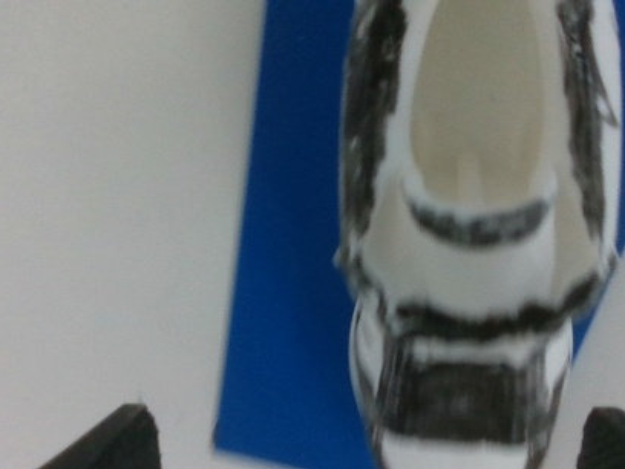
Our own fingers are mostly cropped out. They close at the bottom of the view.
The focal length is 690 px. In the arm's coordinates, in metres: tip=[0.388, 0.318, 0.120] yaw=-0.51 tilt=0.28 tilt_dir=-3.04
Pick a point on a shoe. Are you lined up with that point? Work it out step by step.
Shoe: at (474, 261)
Where the gripper would land: (406, 311)
Offset right in the picture ≈ 0.014 m
Offset up in the picture ≈ 0.016 m
Picture right, in the arm's axes = (cos(yaw), sin(yaw)) = (cos(-0.51), sin(-0.51)) = (0.873, -0.488)
Picture up, in the arm's axes = (-sin(yaw), cos(yaw)) = (0.488, 0.873)
Move = offset right × picture right + offset up × picture up = 0.014 × (0.873, -0.488) + 0.016 × (0.488, 0.873) = (0.020, 0.007) m
Target = tip + move = (0.388, 0.318) + (0.020, 0.007) = (0.408, 0.325) m
Length of the move = √(0.020² + 0.007²) = 0.021 m
Lined up (within 0.02 m)? 0.021 ≥ 0.02, so no
